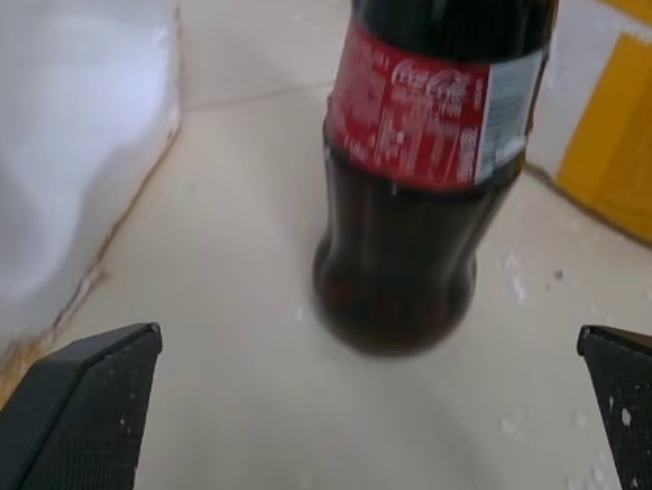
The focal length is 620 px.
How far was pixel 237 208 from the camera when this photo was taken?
261mm

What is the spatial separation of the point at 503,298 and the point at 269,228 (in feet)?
0.32

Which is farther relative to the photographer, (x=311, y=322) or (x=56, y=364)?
(x=311, y=322)

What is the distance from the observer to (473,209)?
0.541ft

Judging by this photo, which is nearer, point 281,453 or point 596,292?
point 281,453

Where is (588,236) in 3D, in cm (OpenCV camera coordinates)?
(11.1, -0.3, 26.3)

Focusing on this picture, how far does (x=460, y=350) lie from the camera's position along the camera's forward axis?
21.6 cm

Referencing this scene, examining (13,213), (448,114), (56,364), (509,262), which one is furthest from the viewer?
(509,262)

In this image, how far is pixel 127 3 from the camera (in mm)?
234

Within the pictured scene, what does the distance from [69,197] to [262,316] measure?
0.08 meters

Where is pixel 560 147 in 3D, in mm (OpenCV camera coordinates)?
(98, -41, 263)

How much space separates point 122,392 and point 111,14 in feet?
0.60

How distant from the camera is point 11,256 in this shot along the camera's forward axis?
0.19m

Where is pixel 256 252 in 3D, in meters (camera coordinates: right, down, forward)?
(-0.027, 0.003, 0.244)

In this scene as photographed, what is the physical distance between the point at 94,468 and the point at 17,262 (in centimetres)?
14.3

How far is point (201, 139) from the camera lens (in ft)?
0.96

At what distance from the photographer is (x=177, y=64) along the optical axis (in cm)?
28.2

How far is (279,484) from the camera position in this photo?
0.18 metres

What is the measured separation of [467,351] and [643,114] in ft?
0.36

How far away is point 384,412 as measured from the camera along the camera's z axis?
19.7cm

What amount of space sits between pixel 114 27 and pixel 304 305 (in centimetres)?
12.4

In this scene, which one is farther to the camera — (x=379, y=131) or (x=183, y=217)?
(x=183, y=217)

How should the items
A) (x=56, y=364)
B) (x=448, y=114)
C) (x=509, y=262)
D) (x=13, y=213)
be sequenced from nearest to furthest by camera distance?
(x=56, y=364)
(x=448, y=114)
(x=13, y=213)
(x=509, y=262)
